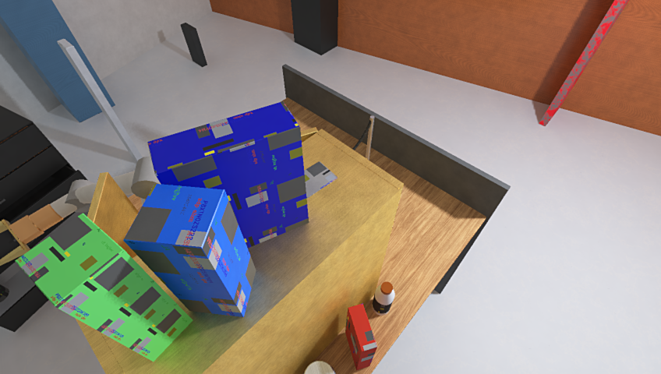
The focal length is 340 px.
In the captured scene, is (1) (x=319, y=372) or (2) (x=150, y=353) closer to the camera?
(2) (x=150, y=353)

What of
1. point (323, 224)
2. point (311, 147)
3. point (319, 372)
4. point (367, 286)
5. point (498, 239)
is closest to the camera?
point (323, 224)

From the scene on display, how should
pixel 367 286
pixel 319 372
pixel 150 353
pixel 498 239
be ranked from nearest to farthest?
1. pixel 150 353
2. pixel 319 372
3. pixel 367 286
4. pixel 498 239

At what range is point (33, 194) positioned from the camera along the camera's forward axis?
1.738 metres

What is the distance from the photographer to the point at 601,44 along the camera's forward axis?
2.189 meters

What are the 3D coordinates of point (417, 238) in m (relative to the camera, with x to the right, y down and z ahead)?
(0.282, 0.168, 1.112)

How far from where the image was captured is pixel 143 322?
0.380 metres

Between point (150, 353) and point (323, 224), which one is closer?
point (150, 353)

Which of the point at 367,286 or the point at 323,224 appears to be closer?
the point at 323,224

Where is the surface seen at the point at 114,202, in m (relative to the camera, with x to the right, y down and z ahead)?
(-0.402, 0.030, 0.637)

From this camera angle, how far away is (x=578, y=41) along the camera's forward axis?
2.235m

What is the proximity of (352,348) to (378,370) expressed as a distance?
75.1cm

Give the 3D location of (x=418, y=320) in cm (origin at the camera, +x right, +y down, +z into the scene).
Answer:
(41.1, 62.7, 160.8)

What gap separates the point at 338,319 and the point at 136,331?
20.86 inches

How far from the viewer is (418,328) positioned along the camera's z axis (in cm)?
158.6

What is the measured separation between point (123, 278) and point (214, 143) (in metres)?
0.161

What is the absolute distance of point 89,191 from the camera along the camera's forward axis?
0.902m

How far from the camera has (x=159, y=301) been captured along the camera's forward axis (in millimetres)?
384

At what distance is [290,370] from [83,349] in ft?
4.321

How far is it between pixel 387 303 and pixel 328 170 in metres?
0.445

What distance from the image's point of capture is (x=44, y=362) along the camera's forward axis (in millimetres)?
1497

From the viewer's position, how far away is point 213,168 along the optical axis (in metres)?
0.385

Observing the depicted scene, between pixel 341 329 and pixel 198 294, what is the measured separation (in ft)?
1.976
